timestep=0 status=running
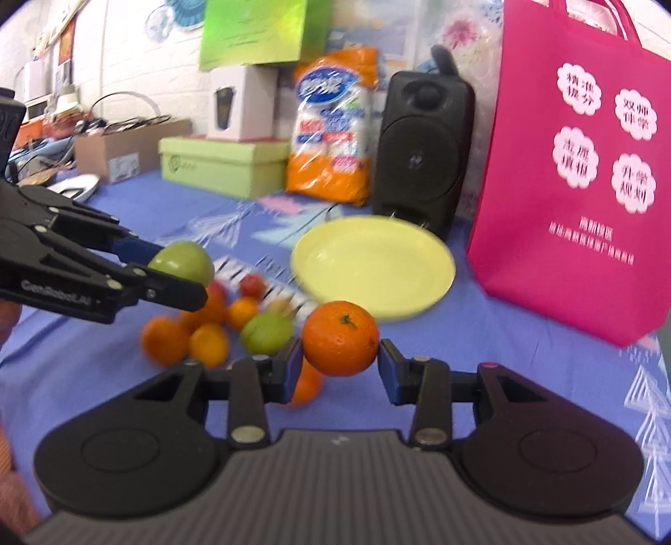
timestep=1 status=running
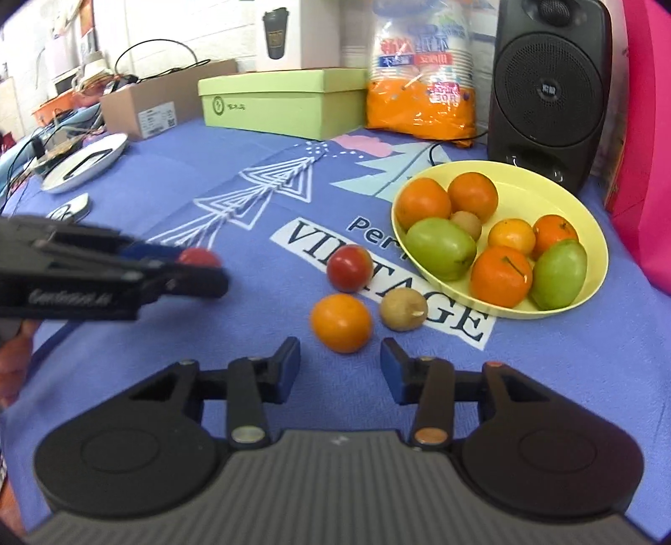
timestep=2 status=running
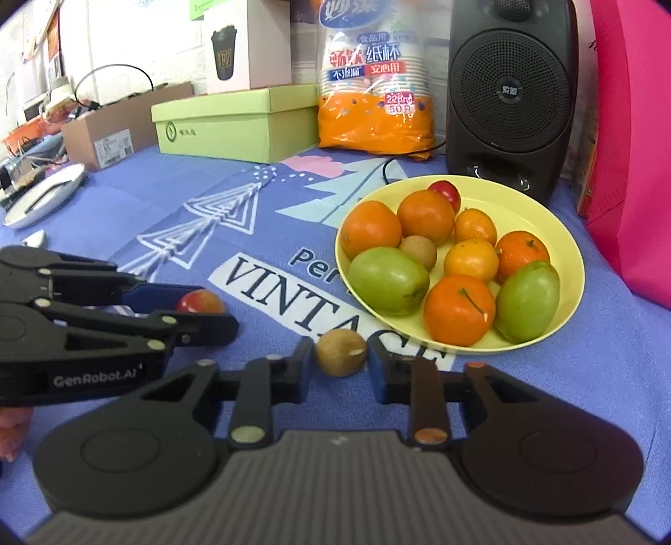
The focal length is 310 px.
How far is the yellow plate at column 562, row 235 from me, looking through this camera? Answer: That's 20.2 centimeters.
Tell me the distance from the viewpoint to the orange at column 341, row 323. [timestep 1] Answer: About 16.0 centimeters.
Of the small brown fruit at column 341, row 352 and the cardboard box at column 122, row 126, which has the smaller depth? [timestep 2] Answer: It's the small brown fruit.
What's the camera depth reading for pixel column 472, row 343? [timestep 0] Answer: I'd estimate 27.4 centimeters.
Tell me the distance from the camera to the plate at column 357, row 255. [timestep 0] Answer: Looks like 38.4 centimeters.
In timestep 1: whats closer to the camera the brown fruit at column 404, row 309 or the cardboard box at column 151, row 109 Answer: The brown fruit is nearer.
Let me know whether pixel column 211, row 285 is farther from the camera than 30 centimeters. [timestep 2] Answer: no
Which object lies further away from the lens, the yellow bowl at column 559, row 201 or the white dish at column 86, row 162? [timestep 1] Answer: It's the white dish.
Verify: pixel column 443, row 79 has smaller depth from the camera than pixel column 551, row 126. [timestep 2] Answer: no
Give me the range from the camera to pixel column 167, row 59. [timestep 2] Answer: 55.1 centimeters from the camera.
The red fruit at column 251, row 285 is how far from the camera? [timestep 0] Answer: Close to 30.7 centimeters.
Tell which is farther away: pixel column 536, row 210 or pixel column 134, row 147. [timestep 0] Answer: Pixel column 134, row 147, by depth.
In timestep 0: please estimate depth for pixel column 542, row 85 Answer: It's roughly 26.7 centimeters from the lens.
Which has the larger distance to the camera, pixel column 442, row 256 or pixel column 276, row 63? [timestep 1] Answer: pixel column 276, row 63
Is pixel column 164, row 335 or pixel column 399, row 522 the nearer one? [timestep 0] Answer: Pixel column 399, row 522.
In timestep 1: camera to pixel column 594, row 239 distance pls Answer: Close to 19.7 centimeters.
